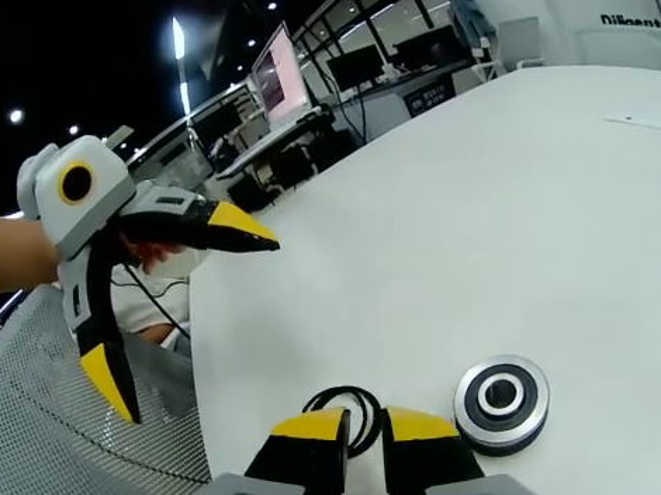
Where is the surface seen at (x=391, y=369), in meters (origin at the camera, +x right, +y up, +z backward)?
(0.034, -0.069, -0.158)

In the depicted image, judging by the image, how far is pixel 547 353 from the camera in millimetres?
112

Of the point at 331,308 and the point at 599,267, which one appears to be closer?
the point at 599,267

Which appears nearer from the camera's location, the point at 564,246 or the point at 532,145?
the point at 564,246

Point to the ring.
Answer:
[342,400]

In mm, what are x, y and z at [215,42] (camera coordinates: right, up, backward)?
(-302, 526, -592)

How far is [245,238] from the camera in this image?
6.91 inches

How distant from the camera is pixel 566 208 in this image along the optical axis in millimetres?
180

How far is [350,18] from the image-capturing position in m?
3.274

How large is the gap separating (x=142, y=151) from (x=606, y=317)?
5.434m

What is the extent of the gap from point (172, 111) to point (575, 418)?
209.60 inches

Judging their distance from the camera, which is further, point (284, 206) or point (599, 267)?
point (284, 206)

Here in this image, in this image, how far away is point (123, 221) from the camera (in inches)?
7.19

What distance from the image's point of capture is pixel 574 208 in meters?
0.174

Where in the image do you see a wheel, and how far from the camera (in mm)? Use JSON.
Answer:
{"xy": [499, 405], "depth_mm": 92}

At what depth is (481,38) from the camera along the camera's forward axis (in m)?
1.565

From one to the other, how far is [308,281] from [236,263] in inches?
7.20

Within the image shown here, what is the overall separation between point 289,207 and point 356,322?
13.85 inches

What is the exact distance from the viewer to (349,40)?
139.33 inches
